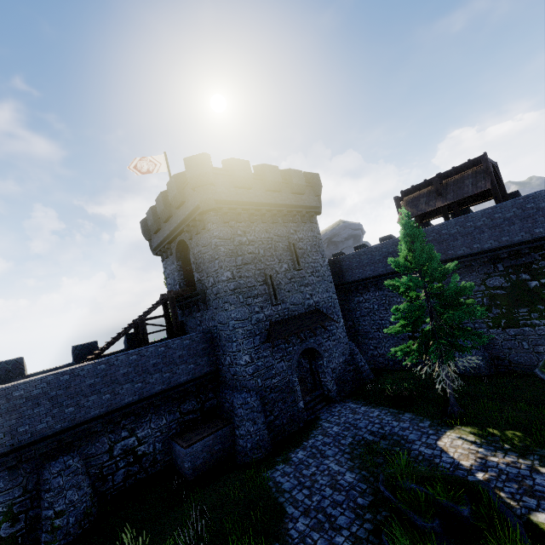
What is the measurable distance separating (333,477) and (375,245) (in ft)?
56.2

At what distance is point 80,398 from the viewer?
13.1 m

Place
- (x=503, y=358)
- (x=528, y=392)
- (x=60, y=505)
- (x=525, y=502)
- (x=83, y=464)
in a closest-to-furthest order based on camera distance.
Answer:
1. (x=525, y=502)
2. (x=60, y=505)
3. (x=83, y=464)
4. (x=528, y=392)
5. (x=503, y=358)

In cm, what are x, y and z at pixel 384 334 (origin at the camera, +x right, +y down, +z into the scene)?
(982, 542, 2391)

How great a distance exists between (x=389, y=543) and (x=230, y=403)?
10.5m

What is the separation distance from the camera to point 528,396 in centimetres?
1370

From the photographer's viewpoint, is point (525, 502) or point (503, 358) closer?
point (525, 502)

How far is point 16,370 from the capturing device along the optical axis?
15000mm

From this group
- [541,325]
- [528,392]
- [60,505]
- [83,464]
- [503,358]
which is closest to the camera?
[60,505]

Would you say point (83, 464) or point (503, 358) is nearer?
point (83, 464)

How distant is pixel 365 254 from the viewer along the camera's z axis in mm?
23828

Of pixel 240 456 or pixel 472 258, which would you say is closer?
pixel 240 456

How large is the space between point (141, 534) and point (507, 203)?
24.8m

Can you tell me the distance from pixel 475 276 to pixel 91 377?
2377 centimetres

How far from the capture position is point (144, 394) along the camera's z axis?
14773 millimetres

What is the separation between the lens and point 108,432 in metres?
13.9

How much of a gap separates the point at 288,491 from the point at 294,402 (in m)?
6.10

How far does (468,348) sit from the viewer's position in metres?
13.9

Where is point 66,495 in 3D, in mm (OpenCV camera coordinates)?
(-8779, 9506, 11633)

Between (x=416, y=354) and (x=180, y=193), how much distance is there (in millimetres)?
16127

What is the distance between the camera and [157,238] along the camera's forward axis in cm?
2231

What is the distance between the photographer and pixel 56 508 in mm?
11359

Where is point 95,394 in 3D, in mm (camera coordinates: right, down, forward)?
(-8744, 6047, 13484)
